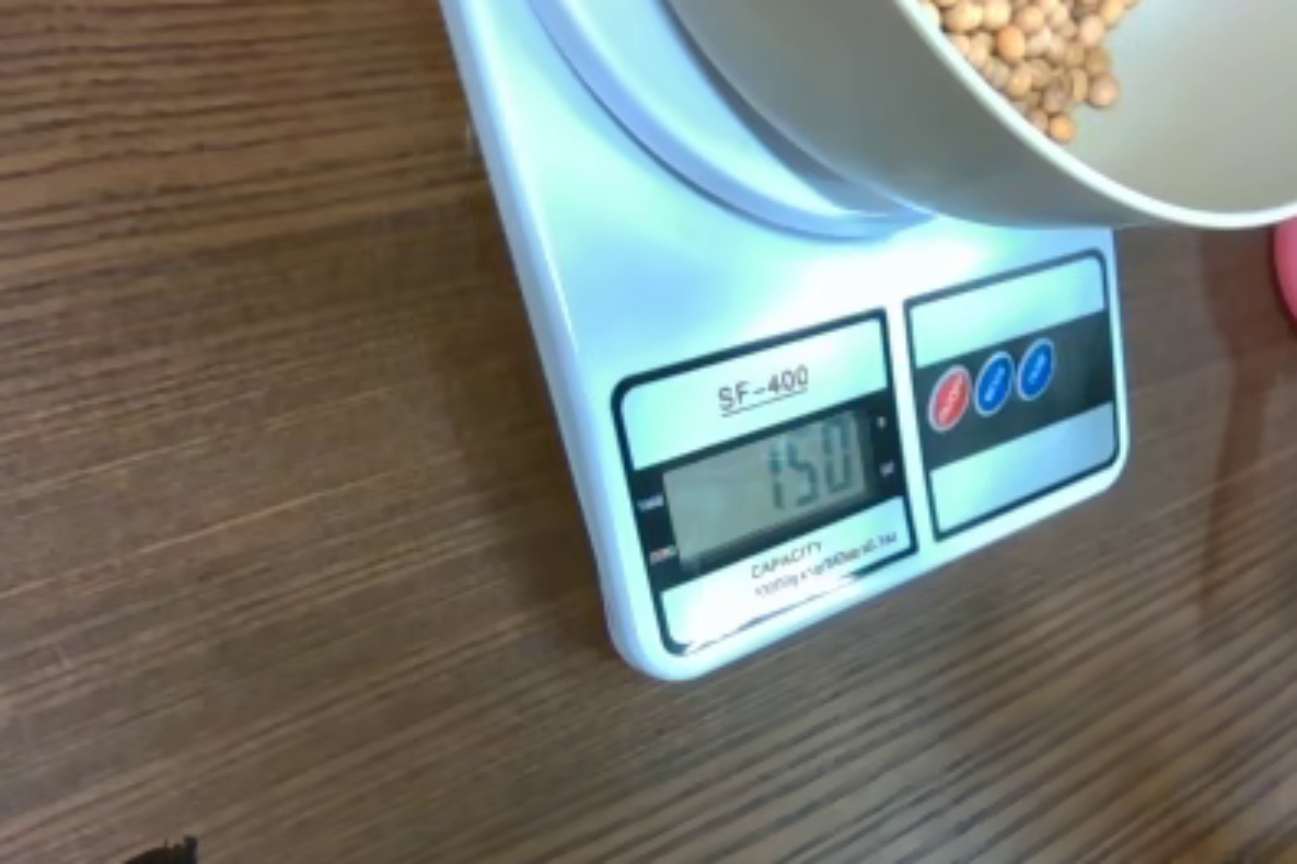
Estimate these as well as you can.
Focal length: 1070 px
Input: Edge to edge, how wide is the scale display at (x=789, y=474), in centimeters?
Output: 1.9 centimeters
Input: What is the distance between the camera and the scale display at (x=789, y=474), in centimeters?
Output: 21.7 centimeters
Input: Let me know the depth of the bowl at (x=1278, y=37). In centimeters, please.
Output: 20.2 centimeters
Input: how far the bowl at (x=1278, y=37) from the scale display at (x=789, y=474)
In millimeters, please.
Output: 125 millimeters
